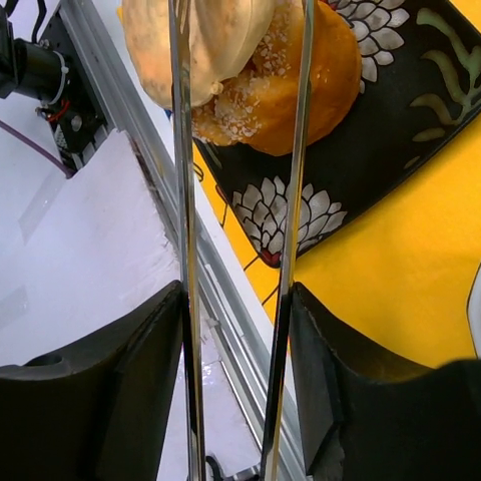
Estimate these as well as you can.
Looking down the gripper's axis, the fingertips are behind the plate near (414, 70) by sixteen centimetres.
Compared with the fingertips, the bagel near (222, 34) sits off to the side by one centimetre to the left.
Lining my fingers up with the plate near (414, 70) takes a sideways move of eleven centimetres to the right.
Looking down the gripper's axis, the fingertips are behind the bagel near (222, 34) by twelve centimetres.
